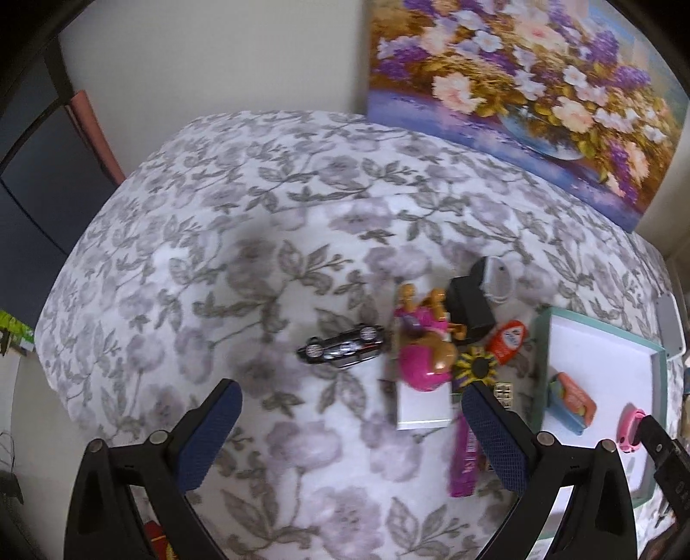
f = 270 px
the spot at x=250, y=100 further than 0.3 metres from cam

yep

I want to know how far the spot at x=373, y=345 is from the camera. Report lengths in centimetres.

20.6 centimetres

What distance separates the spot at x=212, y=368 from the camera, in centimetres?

22.4 centimetres

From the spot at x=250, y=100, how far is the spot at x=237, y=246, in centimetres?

45.6 centimetres

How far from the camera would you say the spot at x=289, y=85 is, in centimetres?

41.3 centimetres

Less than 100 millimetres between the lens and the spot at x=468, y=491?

nope

